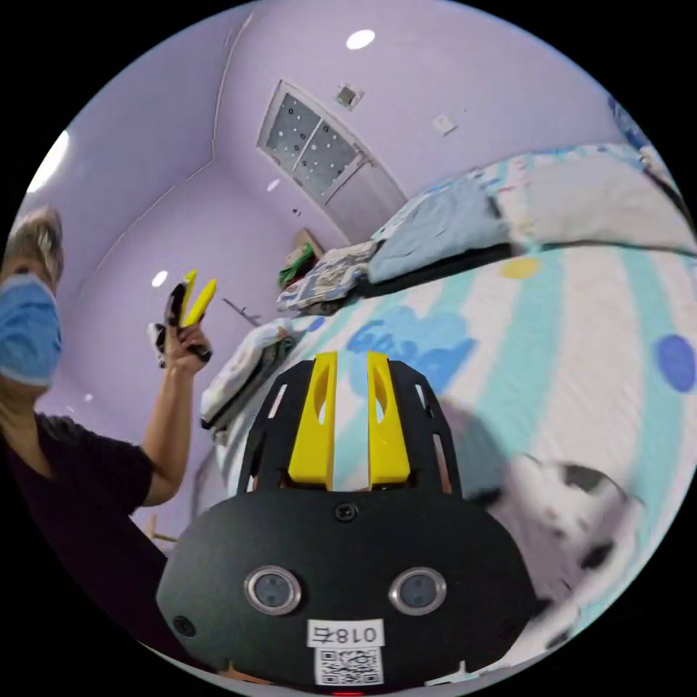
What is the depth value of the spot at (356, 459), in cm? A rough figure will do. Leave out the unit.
21
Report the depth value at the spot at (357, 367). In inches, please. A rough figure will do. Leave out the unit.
13
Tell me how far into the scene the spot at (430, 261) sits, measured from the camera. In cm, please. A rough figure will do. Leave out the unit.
33
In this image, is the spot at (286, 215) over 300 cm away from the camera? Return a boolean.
false
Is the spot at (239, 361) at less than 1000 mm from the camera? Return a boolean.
true
